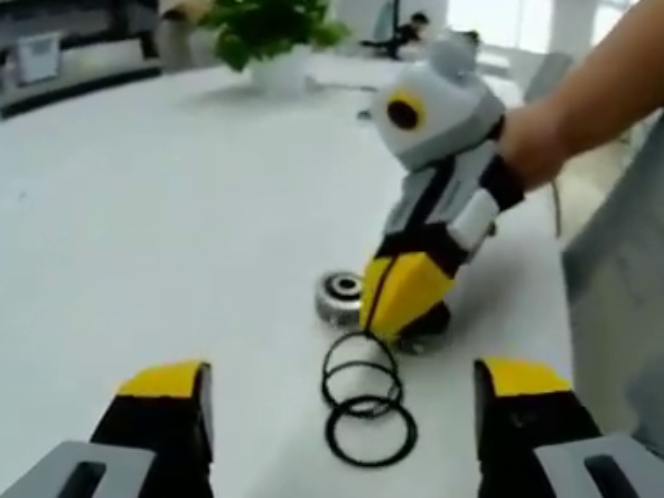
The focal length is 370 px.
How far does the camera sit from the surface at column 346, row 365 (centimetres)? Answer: 21.6 cm.
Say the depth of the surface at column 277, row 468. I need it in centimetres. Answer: 15.8 cm.
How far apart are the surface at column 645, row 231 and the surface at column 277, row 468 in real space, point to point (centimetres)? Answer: 32.6 cm.
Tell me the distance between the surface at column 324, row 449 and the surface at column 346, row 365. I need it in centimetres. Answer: 5.8 cm.
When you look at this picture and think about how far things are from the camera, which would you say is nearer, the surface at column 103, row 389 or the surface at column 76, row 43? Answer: The surface at column 103, row 389.
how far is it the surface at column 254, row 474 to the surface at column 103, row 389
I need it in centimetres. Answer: 10.1 cm.
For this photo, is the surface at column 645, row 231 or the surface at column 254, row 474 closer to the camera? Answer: The surface at column 254, row 474.
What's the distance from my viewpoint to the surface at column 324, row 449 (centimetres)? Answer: 16.9 cm.
